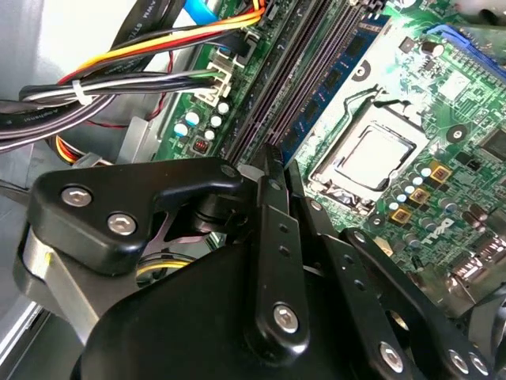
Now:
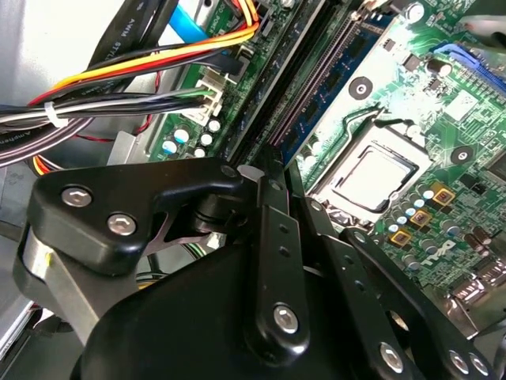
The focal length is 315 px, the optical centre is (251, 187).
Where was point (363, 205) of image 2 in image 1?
[364, 184]
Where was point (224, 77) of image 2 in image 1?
[232, 62]
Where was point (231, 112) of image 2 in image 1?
[238, 95]
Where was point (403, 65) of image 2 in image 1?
[399, 47]
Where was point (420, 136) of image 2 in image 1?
[416, 116]
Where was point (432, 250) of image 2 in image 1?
[431, 227]
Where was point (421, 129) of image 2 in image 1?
[418, 109]
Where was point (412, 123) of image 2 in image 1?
[409, 103]
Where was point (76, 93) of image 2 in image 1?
[100, 72]
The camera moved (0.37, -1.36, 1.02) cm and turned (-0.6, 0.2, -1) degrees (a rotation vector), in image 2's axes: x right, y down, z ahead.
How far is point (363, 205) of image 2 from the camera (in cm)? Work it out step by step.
Match in image 1: (364, 184)
Lens distortion: small
Without the rotation = (364, 184) rotated by (0.6, -0.2, 1) degrees = (363, 183)
Disparity in y = 183 - 205 = -22 px
Pixels from centre = 183 - 187 = -4 px
Depth = (focal length * move down - pixels from centre * move ahead) / disparity = (315 * (-1.36) - (-4) * 1.02) / (-22) = (-428.4 - (-4.08)) / (-22) = -424.32 / (-22) = 19.3 cm
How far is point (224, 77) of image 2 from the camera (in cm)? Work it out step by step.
Match in image 1: (232, 62)
Lens distortion: small
Without the rotation = (232, 62) rotated by (0.6, -0.2, 1) degrees = (233, 58)
Disparity in y = 58 - 77 = -19 px
Pixels from centre = 58 - 187 = -129 px
Depth = (focal length * move down - pixels from centre * move ahead) / disparity = (315 * (-1.36) - (-129) * 1.02) / (-19) = (-428.4 - (-131.58)) / (-19) = -296.82 / (-19) = 15.6 cm
